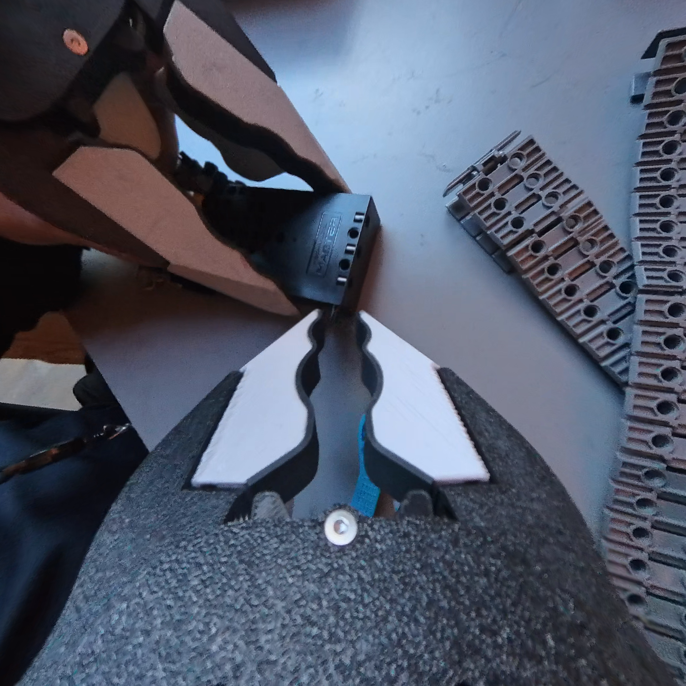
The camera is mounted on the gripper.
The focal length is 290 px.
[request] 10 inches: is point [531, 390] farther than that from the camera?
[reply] No.
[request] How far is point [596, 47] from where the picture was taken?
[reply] Approx. 5.5 inches.
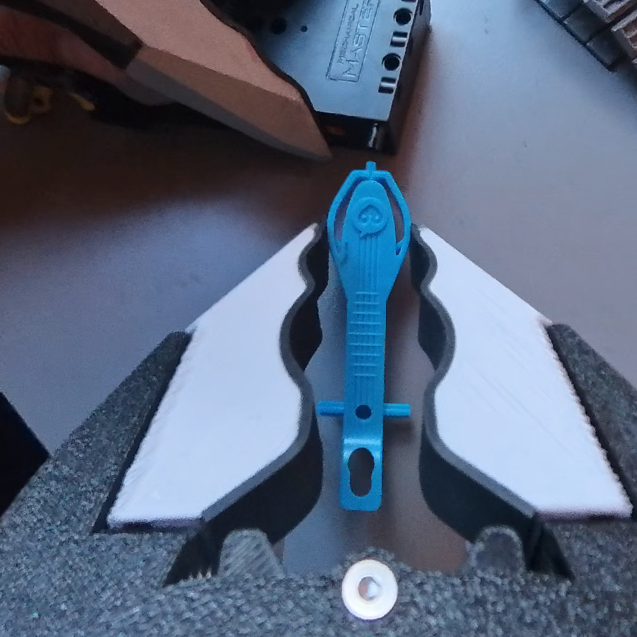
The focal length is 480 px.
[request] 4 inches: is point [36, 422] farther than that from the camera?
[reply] Yes.
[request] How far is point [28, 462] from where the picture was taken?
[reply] Approx. 8.4 inches.
